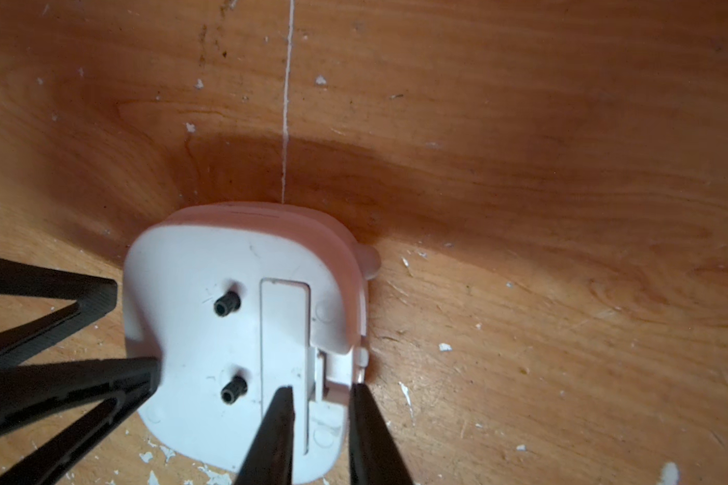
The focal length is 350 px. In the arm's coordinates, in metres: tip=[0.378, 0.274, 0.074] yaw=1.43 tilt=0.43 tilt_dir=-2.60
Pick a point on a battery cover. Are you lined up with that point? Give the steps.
Battery cover: at (285, 334)
Where the gripper would land: (345, 358)
Error right in the image: about -0.020 m
Error up in the image: about 0.006 m
Image right, in the arm's axes = (cos(yaw), sin(yaw)) = (cos(1.43), sin(1.43)) = (0.140, 0.990)
Image up, in the arm's axes = (-sin(yaw), cos(yaw)) = (-0.990, 0.140)
Move = error right * image right + error up * image up = -0.020 * (0.140, 0.990) + 0.006 * (-0.990, 0.140) = (-0.009, -0.019) m
Goal = tip + move = (0.378, 0.274) + (-0.009, -0.019) = (0.369, 0.255) m
Length of the move = sqrt((-0.009)^2 + (-0.019)^2) = 0.021 m
Lined up (within 0.02 m)? 0.021 >= 0.02, so no
